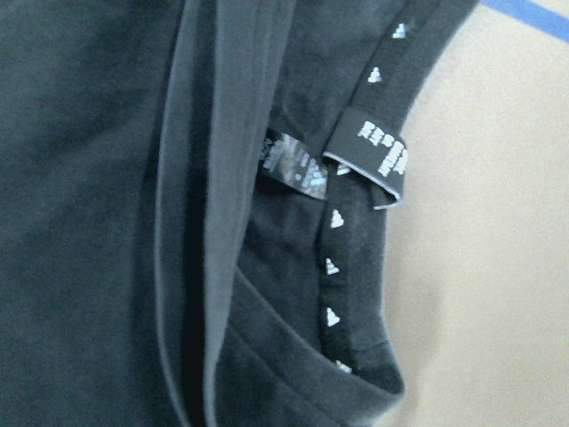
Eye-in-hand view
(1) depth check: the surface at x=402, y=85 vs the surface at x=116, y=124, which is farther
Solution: The surface at x=402, y=85.
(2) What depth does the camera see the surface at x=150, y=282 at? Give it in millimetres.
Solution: 138 millimetres.
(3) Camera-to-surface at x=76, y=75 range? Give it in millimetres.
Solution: 128 millimetres.
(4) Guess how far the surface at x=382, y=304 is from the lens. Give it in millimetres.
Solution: 156 millimetres.
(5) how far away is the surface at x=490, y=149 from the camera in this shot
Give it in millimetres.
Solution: 170 millimetres.
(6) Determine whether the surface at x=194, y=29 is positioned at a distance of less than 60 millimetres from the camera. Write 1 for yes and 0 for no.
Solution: 0
